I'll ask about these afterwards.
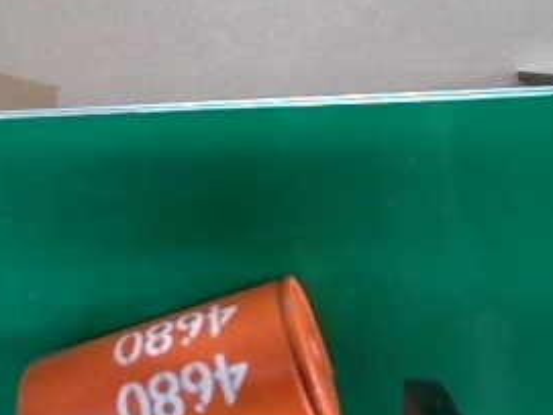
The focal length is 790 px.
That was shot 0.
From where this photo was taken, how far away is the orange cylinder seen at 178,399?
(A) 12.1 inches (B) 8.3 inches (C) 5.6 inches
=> B
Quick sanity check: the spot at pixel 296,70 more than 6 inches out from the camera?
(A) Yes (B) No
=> A
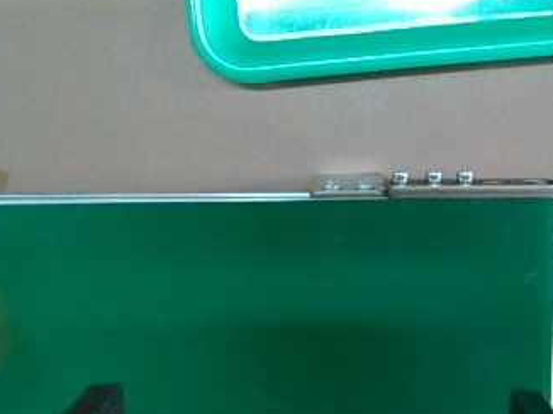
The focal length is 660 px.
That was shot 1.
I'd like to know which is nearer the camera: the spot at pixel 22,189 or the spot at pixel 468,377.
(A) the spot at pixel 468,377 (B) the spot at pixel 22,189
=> A
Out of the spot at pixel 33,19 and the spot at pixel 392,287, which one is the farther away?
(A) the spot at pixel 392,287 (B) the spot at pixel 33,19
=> B
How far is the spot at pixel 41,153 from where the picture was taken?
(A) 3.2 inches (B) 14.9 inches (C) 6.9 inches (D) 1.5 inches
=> B
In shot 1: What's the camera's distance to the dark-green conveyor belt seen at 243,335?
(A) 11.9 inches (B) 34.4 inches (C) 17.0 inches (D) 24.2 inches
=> A
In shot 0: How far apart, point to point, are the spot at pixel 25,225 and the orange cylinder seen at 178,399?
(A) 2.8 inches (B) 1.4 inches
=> A
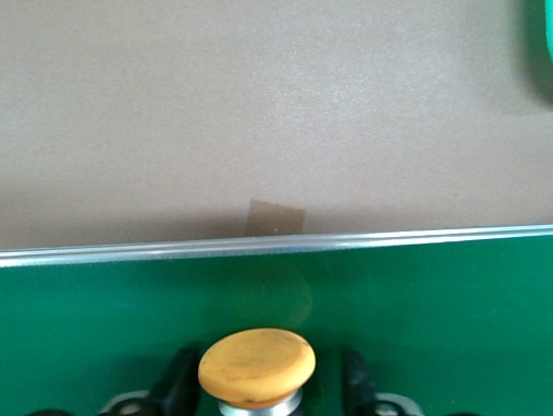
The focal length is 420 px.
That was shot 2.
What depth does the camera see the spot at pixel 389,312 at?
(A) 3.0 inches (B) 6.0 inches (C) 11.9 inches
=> B
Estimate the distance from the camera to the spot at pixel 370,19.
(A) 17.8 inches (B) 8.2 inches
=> B
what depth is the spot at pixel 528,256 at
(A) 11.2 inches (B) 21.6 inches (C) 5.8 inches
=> C
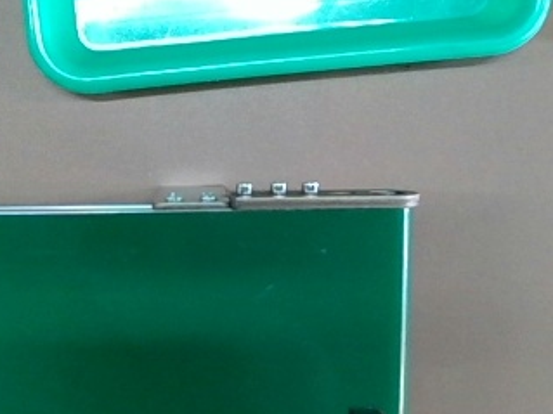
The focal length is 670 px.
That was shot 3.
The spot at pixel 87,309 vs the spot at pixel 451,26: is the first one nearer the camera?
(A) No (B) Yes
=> B
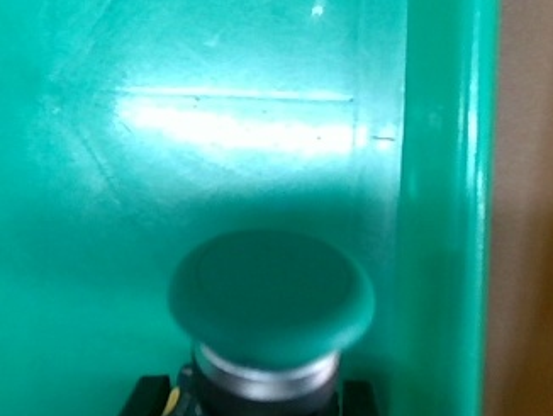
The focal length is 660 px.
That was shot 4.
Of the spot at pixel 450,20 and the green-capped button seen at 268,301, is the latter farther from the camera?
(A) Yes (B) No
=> B
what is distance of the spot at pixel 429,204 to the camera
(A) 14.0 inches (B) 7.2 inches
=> B
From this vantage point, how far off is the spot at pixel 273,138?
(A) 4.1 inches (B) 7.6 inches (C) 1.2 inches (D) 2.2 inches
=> B
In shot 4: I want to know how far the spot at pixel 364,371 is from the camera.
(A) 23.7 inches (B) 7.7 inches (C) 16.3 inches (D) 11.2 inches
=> B
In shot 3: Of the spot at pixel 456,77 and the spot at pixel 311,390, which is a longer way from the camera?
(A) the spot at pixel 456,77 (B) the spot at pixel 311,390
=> A
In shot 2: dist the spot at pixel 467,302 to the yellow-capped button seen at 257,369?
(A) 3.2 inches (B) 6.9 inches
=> A
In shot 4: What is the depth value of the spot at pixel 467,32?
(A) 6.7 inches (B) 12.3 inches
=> A
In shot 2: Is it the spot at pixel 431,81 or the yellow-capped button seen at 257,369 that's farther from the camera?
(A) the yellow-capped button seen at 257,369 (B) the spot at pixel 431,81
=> B
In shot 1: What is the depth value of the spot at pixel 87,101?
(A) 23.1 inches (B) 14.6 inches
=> B
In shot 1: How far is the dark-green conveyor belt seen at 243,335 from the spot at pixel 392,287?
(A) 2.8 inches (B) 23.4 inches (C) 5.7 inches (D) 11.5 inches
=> A
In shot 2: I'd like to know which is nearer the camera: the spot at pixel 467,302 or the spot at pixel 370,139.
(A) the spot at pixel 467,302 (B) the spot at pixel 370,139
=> A
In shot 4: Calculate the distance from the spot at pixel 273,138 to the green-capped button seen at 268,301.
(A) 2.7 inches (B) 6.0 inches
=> A
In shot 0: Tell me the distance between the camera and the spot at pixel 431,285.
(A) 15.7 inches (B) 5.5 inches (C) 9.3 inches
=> C
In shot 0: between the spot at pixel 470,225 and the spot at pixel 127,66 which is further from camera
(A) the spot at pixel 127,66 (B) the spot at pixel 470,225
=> A
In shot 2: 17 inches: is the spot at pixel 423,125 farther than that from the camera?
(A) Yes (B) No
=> B
